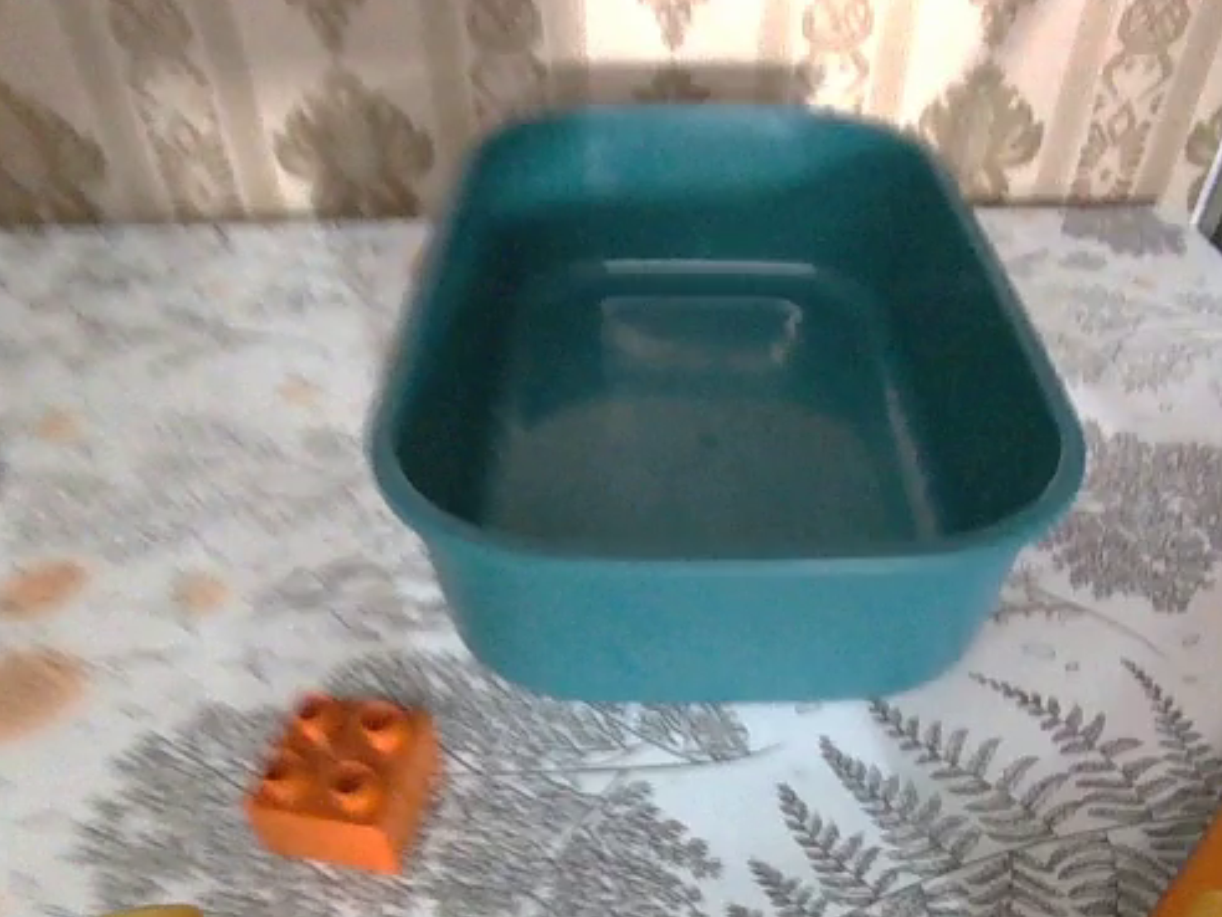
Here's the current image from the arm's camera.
the orange-brown lego at x=346, y=786 est. width ... 1.4 inches
the orange-brown lego at x=346, y=786 depth (from camera) ... 8.1 inches
